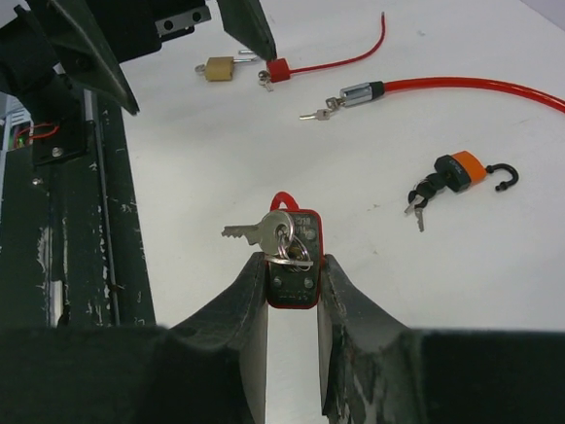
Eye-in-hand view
- front-most of the spot at (x=547, y=92), the spot at (x=386, y=51): the spot at (x=547, y=92)
- estimated depth of the spot at (x=7, y=294): 16.4 in
- the spot at (x=190, y=203) range from camera: 18.4 in
- camera depth of the spot at (x=131, y=176): 20.2 in
- farther one between the spot at (x=43, y=63) and the spot at (x=396, y=292): the spot at (x=43, y=63)
- distance from the spot at (x=43, y=63) to the spot at (x=547, y=92): 26.6 in
- the spot at (x=396, y=292) → the spot at (x=7, y=294) length: 16.3 in
